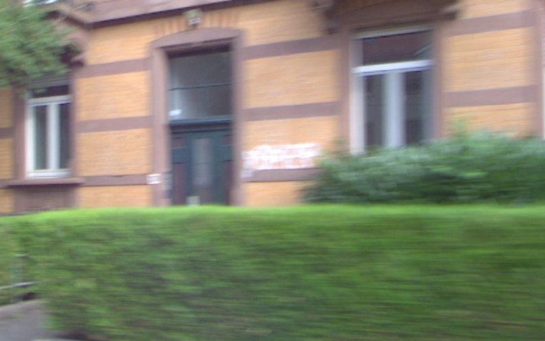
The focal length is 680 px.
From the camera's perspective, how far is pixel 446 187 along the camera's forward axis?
8286 mm

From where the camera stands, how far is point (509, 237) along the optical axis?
452 cm

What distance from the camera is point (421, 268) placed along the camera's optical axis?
4614mm

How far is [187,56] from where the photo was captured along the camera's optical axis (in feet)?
38.3

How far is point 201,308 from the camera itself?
17.1 ft

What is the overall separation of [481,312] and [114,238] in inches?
110

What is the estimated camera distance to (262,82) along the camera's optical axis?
36.1 ft

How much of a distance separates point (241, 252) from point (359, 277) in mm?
875

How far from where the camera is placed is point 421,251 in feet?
15.2

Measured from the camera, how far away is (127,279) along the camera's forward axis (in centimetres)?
549

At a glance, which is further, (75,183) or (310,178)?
(75,183)

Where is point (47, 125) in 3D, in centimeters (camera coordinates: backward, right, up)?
(-1292, -444, 86)

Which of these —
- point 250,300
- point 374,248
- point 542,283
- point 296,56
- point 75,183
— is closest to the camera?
point 542,283

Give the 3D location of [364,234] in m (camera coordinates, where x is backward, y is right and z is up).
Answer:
(-4.77, 0.60, -0.42)

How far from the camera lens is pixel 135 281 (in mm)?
5449

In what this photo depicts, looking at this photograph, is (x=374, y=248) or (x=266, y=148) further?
(x=266, y=148)

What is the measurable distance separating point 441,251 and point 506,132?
16.4 ft

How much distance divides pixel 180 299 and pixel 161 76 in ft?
22.6

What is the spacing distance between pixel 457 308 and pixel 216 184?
23.6 feet

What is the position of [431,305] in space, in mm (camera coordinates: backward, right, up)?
(-4633, 1009, -845)

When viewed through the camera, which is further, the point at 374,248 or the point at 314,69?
the point at 314,69

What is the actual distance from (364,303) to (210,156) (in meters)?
9.21

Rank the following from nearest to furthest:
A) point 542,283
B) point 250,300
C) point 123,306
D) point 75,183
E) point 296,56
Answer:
1. point 542,283
2. point 250,300
3. point 123,306
4. point 296,56
5. point 75,183
